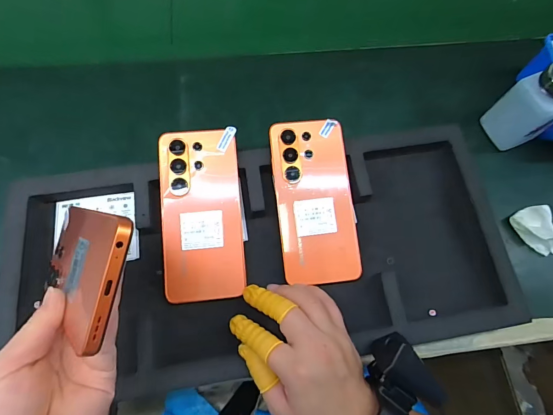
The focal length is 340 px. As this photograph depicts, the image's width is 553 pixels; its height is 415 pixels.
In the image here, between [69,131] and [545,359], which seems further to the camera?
[545,359]

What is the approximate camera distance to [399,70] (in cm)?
46.7

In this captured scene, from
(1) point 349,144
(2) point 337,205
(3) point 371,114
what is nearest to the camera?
(2) point 337,205

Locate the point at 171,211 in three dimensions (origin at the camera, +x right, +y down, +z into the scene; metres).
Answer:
(-0.104, 0.004, 0.339)

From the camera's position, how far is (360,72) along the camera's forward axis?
1.493 feet

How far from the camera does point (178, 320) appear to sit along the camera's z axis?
316 millimetres

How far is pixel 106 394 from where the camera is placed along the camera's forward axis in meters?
0.213

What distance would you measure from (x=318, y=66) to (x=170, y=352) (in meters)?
0.383

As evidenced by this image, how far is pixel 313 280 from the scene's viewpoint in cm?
33.2

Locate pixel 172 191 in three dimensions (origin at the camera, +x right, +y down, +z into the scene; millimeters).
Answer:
(-103, -16, 341)

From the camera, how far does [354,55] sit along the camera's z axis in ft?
1.520

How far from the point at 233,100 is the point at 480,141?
0.316 m

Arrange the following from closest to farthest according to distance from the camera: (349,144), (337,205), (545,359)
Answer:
(337,205) → (349,144) → (545,359)

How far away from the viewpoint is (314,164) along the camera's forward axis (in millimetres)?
356

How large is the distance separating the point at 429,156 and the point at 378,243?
11.7 cm

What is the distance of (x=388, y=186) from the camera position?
0.385 m

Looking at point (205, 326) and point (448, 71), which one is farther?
point (448, 71)

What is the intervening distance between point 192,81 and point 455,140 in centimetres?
32.9

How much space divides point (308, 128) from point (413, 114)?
160 millimetres

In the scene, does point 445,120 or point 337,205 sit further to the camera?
point 445,120

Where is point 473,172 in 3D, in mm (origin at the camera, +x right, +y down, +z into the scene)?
(219, -39, 370)

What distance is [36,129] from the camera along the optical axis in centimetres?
40.2

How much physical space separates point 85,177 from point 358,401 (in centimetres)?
33.1
